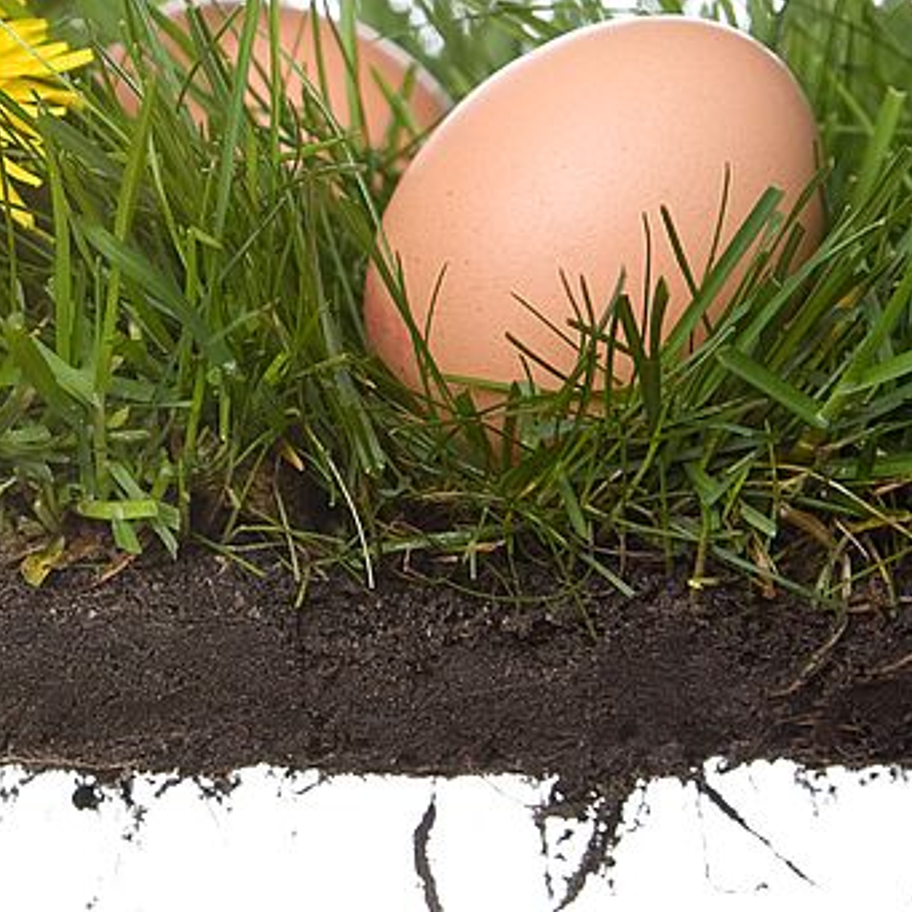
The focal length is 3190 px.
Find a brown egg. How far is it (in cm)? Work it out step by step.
Location: (587, 193)
Edge pixels: (367, 332), (790, 76)
Apparent size = √((790 - 367)² + (332 - 76)²) = 494 px
Actual size ≈ 5.4 cm
Depth = focal length · actual size / apparent size = 3190 · 5.4 / 494 = 34.9 cm
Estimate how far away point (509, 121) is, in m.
0.353
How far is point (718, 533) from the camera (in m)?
0.358
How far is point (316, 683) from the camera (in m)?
0.358
